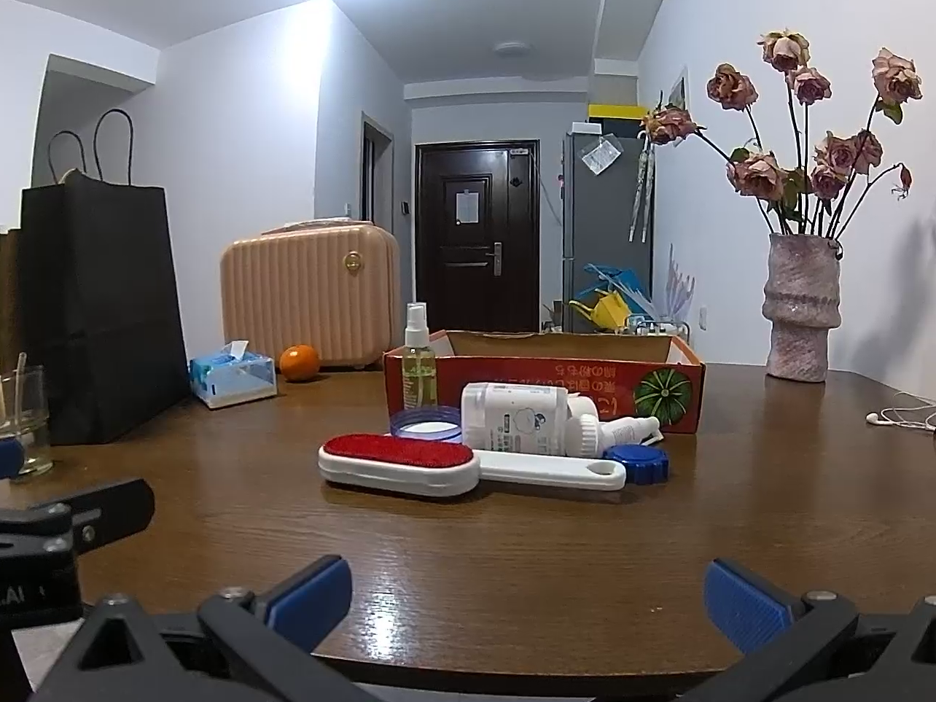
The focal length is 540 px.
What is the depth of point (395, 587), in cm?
26.9
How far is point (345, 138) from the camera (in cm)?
302.7
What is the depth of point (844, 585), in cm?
25.7
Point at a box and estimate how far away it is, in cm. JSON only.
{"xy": [652, 375], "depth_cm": 50.7}
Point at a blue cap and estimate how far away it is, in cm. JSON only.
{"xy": [647, 464], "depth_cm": 39.8}
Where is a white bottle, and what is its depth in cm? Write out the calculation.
Position in the image: (506, 418)
Edges: (461, 416), (566, 421)
Size in pixels = √((566 − 461)² + (421 − 416)²) = 105 px
True size ≈ 8.0 cm
Distance = focal length × true size ÷ size in pixels = 540 × 8.0 ÷ 105 = 41.1 cm
